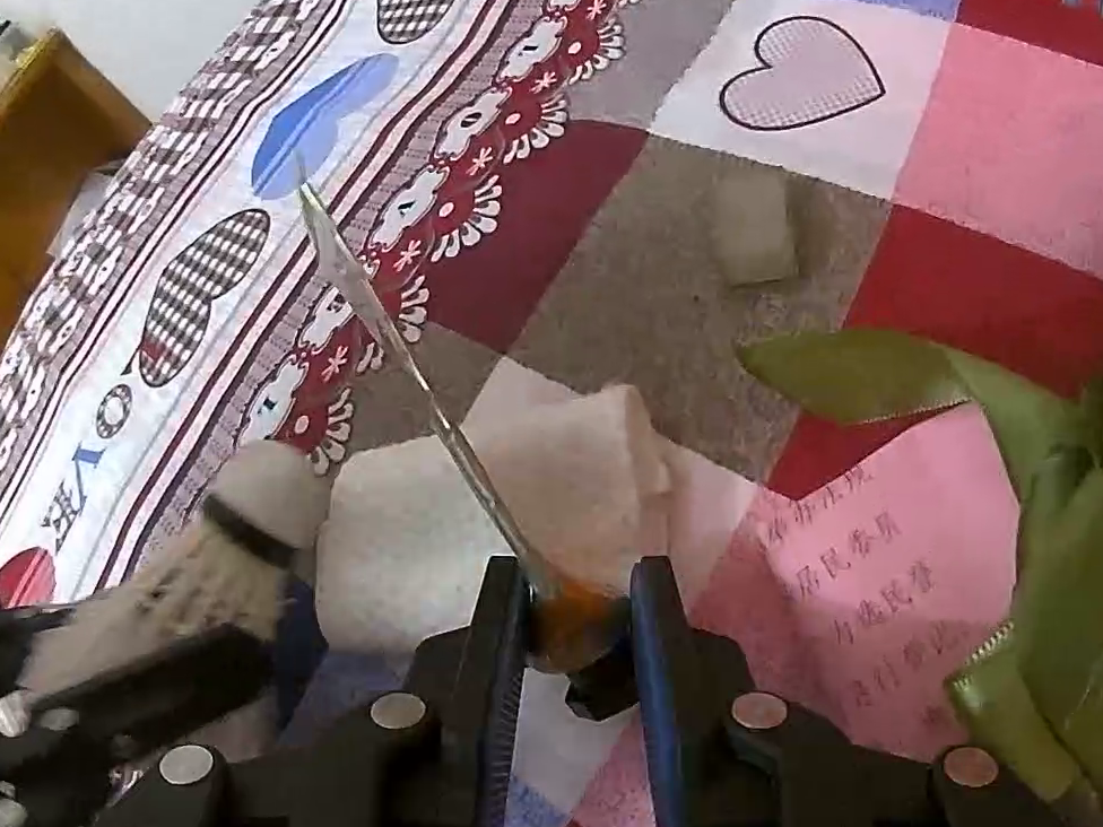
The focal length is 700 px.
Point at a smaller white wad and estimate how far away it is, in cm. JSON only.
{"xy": [754, 236], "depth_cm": 16.6}
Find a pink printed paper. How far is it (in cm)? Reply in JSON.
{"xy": [867, 580], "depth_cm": 10.9}
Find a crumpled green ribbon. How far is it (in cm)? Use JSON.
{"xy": [1069, 478], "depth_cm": 8.3}
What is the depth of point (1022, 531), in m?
0.088
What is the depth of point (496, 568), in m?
0.113
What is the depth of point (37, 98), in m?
0.869
